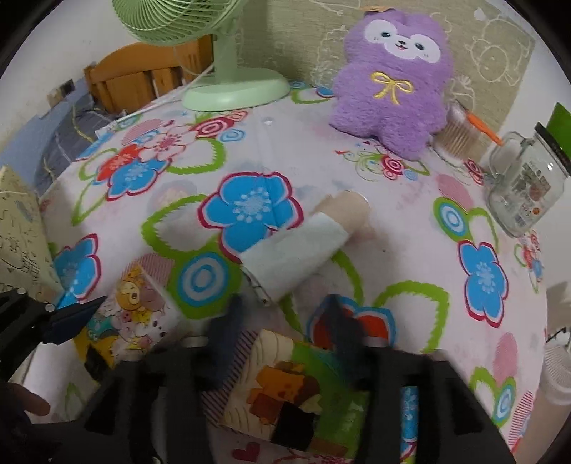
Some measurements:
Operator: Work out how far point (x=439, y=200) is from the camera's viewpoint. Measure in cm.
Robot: 18.0 cm
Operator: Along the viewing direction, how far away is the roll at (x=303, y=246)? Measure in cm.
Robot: 12.6 cm
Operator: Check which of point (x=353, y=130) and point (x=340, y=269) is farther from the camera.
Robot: point (x=353, y=130)
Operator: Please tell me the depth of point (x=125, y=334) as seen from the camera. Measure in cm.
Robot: 8.5 cm
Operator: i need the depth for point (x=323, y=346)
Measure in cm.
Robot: 11.4 cm
